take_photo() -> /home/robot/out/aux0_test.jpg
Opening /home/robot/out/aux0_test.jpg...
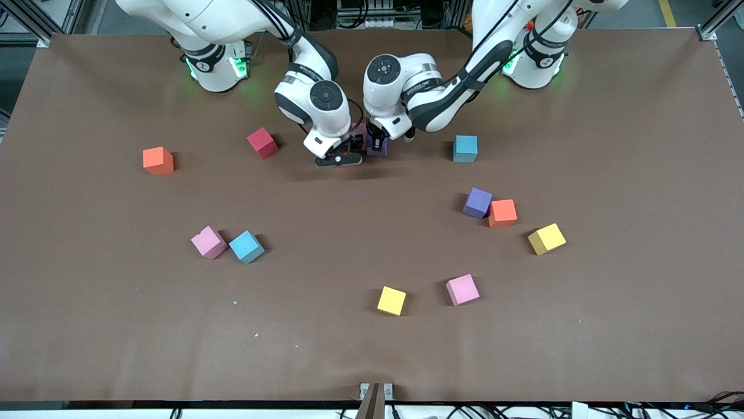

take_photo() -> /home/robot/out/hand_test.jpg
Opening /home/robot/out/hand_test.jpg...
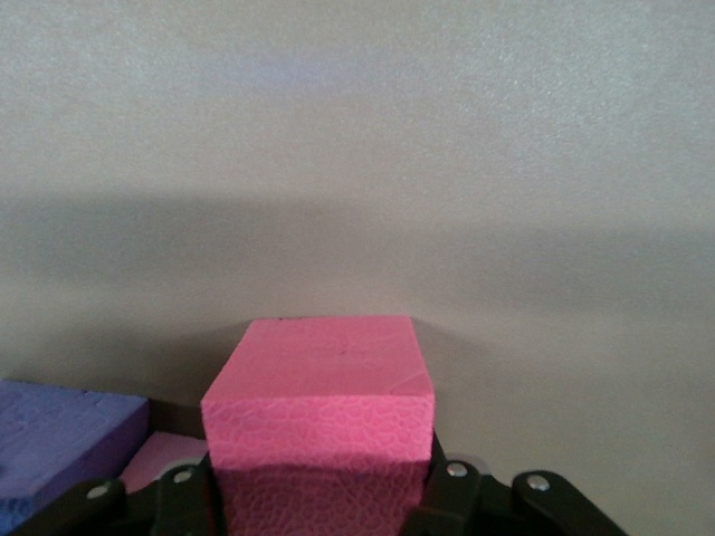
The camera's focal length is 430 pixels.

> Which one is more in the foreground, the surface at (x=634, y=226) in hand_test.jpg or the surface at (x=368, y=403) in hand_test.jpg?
The closer one is the surface at (x=368, y=403) in hand_test.jpg.
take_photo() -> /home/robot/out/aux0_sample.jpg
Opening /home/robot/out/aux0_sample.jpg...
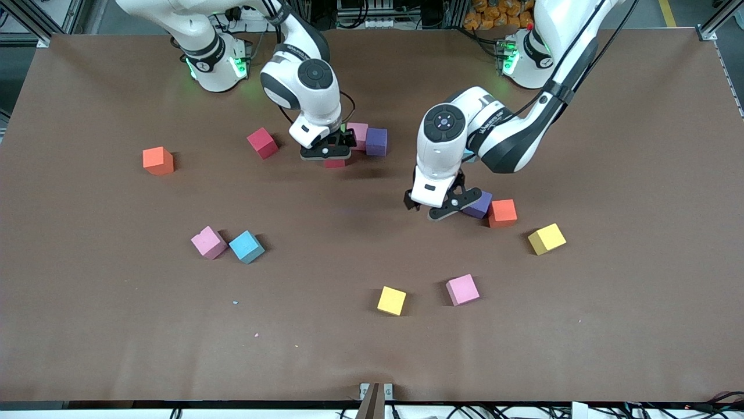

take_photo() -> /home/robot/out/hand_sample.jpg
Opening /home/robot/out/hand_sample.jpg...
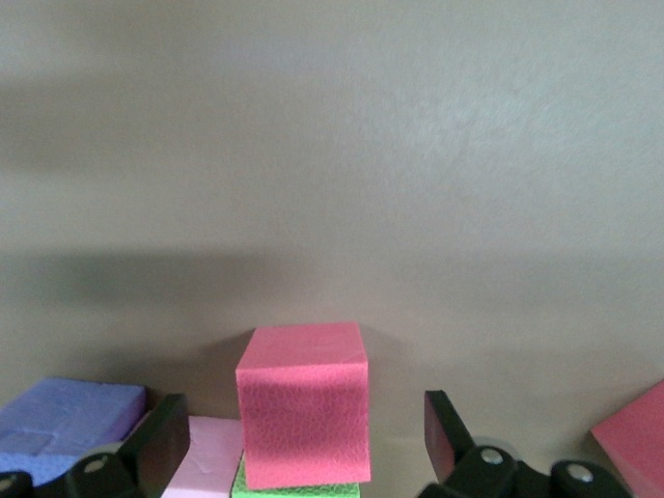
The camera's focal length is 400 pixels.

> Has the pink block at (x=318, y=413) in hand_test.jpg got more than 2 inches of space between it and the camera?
Yes.
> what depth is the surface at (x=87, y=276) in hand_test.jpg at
Maybe 6.3 inches.
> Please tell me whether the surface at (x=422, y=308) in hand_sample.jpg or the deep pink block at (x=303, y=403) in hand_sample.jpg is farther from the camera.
The surface at (x=422, y=308) in hand_sample.jpg.
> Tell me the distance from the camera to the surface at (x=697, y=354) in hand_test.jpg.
The surface at (x=697, y=354) in hand_test.jpg sits about 6.6 inches away.
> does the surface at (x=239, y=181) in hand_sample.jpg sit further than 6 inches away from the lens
Yes.
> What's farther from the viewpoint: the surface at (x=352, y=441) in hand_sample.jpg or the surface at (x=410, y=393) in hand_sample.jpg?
That's the surface at (x=410, y=393) in hand_sample.jpg.
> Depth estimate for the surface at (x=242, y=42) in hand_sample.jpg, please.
8.2 inches or so.
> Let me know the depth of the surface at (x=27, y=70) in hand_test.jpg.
5.6 inches from the camera.
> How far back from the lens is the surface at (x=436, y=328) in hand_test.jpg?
The surface at (x=436, y=328) in hand_test.jpg sits about 6.5 inches away.
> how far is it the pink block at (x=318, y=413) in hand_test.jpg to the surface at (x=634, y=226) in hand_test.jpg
Roughly 5.1 inches in a straight line.
